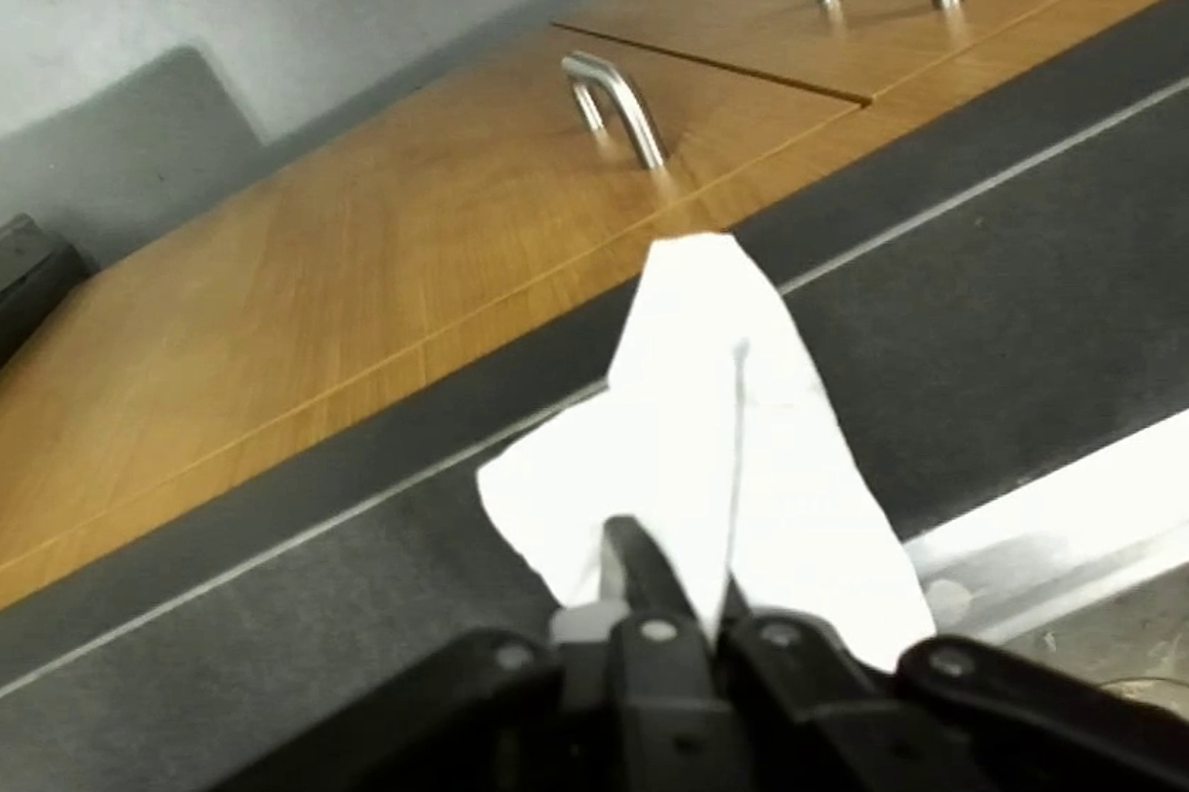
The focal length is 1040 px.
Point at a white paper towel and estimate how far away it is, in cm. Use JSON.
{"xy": [706, 449], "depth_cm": 17.0}
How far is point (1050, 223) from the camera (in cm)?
16.9
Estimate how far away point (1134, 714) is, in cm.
11.1
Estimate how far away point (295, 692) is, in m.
0.196
